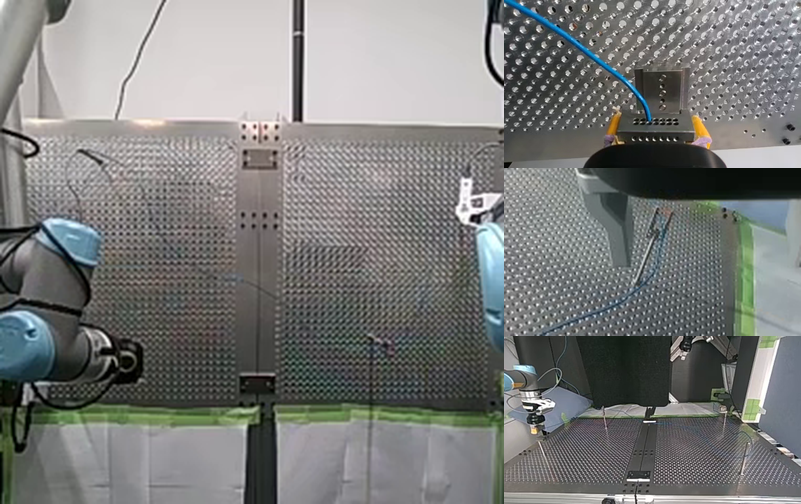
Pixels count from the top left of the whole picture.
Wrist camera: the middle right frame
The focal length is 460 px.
**Question:** What's the z-distance of the spot at pixel (677, 303) from the camera?
[A] 289.8 centimeters [B] 85.9 centimeters [C] 157.8 centimeters
**Answer:** B

**Question:** How far does the spot at pixel (691, 240) lie from the point of view of this shot?
[A] 103.6 centimeters [B] 150.2 centimeters
**Answer:** A

**Question:** What's the depth to the spot at pixel (757, 254)?
[A] 33.1 centimeters [B] 49.2 centimeters [C] 108.6 centimeters [D] 73.1 centimeters
**Answer:** C

**Question:** The spot at pixel (716, 251) is less than 60 centimeters from camera, true?
[A] No [B] Yes
**Answer:** A

**Question:** Does the camera see the spot at pixel (532, 258) at a greater distance than the spot at pixel (797, 295)?
[A] Yes [B] No
**Answer:** B

**Question:** What distance is the spot at pixel (725, 210) from the camera at?
[A] 233.9 centimeters [B] 62.1 centimeters [C] 120.5 centimeters [D] 32.0 centimeters
**Answer:** C

**Question:** Next, the distance between the spot at pixel (757, 254) and the spot at pixel (797, 295).
[A] 22.9 centimeters [B] 13.5 centimeters [C] 8.0 centimeters
**Answer:** B

